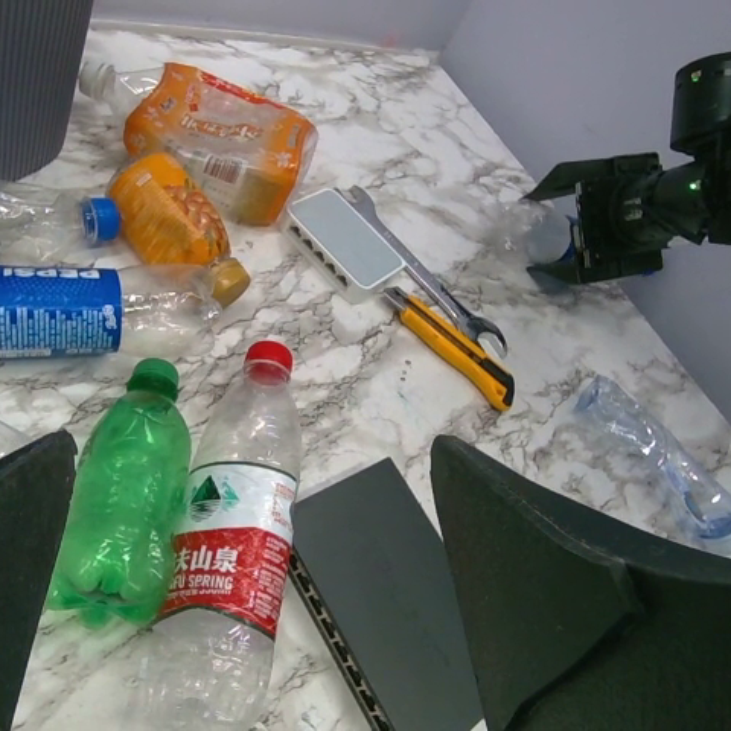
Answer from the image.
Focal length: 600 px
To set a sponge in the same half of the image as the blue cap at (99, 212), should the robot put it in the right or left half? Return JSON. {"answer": "left"}
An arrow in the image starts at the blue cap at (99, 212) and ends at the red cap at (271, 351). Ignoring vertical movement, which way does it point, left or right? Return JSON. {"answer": "right"}
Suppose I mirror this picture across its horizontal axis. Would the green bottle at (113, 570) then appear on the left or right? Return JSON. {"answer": "left"}
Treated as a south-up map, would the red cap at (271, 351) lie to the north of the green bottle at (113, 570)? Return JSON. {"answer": "no"}
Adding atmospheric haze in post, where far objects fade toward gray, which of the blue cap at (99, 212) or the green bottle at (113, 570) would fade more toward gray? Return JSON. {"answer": "the blue cap"}
